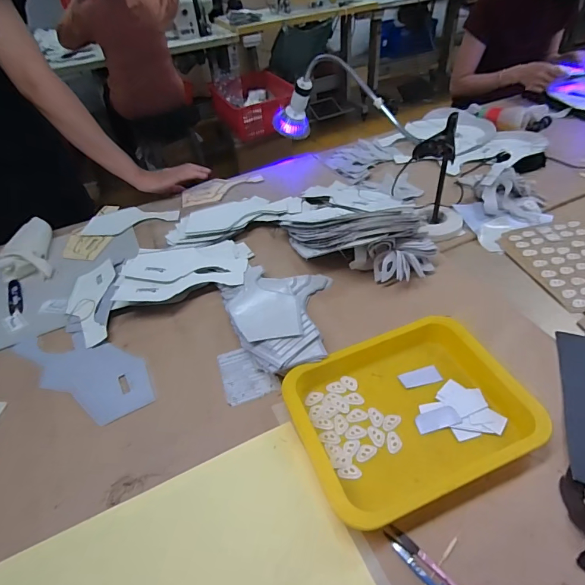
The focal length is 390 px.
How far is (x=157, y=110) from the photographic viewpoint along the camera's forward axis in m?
1.893

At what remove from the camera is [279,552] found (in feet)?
1.261

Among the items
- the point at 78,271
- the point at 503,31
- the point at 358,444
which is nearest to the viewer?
the point at 358,444

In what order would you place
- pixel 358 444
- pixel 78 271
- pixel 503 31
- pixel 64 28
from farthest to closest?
pixel 64 28 → pixel 503 31 → pixel 78 271 → pixel 358 444

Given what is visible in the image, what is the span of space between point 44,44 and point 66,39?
0.318 meters

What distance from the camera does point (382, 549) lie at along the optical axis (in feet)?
1.236

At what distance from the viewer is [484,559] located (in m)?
0.366

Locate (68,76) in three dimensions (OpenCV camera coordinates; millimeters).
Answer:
(-1073, -1033, 1868)

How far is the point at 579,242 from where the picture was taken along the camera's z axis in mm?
715

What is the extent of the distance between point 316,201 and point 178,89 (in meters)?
1.472

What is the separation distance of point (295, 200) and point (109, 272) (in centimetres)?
37.9

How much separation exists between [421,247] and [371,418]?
29.3cm

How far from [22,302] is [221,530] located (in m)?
0.526

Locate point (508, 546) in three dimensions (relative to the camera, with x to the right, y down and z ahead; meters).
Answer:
(0.205, 0.241, 0.371)

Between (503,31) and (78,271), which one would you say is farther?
(503,31)

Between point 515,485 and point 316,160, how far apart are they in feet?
2.620

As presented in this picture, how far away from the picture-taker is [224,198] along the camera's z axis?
877 millimetres

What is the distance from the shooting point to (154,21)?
1.690m

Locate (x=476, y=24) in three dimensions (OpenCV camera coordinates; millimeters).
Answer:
(563, -821, 1195)

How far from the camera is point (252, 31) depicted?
82.67 inches

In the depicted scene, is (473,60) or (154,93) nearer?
(473,60)

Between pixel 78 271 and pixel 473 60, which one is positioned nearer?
pixel 78 271

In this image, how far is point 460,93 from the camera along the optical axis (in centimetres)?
129.6
